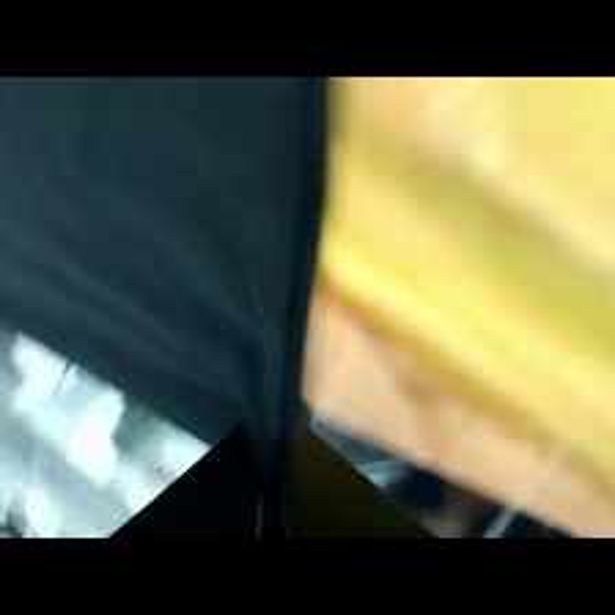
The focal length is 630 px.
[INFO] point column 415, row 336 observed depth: 181 mm
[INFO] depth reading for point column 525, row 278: 147 mm
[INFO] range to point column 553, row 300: 146 mm
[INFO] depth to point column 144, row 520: 127 mm
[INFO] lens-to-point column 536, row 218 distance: 137 mm
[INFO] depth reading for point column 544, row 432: 171 mm
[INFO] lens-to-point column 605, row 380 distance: 150 mm
